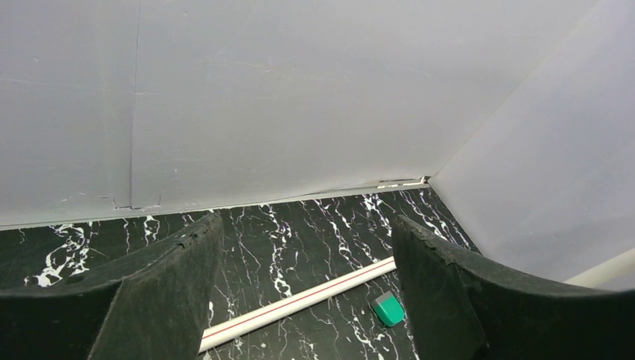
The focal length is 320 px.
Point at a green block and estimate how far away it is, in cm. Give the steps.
Position in the image: (386, 307)
Endpoints: (380, 296), (397, 322)
Span in the image = sqrt((397 - 380)**2 + (322 - 296)**2) = 31 px
True span ~ 5.1 cm
Distance from the camera = focal length * true span / span in the image = 320 * 5.1 / 31 = 52.6 cm
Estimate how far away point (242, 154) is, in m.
0.553
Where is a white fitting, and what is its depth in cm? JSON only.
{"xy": [234, 328], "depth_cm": 45.1}
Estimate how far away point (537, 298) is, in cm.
5.4
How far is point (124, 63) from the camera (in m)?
0.364
